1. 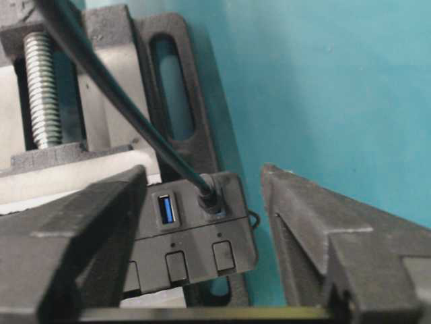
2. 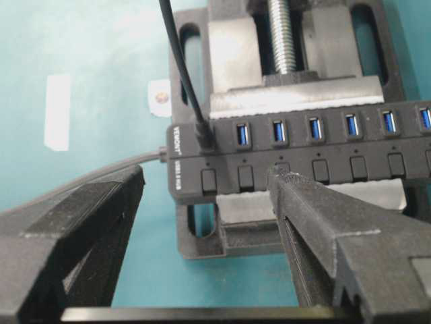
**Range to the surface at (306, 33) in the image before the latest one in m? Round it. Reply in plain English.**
The camera is 0.28 m from the surface at (306, 33) in the image before the latest one.

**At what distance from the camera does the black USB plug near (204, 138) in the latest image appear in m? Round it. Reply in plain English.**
Looks like 0.24 m.

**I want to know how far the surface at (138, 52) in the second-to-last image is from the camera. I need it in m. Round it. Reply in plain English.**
The camera is 0.25 m from the surface at (138, 52) in the second-to-last image.

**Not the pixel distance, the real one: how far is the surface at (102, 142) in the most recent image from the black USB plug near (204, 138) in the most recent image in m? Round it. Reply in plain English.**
About 0.11 m.

